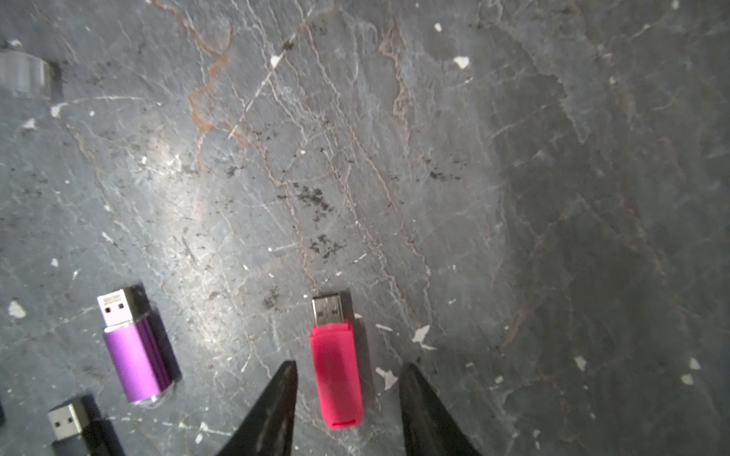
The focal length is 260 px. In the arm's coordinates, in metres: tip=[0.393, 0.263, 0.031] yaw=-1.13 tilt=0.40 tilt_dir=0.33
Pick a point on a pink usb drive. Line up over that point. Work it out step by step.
Pink usb drive: pixel (330, 339)
Where the gripper would land: (352, 356)
Gap right in the picture ≈ -0.009 m
Gap up in the picture ≈ 0.007 m
Picture right, in the arm's axes = (cos(yaw), sin(yaw)) = (cos(-1.13), sin(-1.13)) = (0.427, -0.904)
Picture up, in the arm's axes = (-sin(yaw), cos(yaw)) = (0.904, 0.427)
Move = gap right * picture right + gap up * picture up = -0.009 * (0.427, -0.904) + 0.007 * (0.904, 0.427) = (0.002, 0.011) m
Target = tip + move = (0.393, 0.263) + (0.002, 0.011) = (0.395, 0.274) m
Length of the move = sqrt(0.002^2 + 0.011^2) = 0.011 m
Lined up before the move (within 0.02 m)? 0.011 < 0.02, so yes
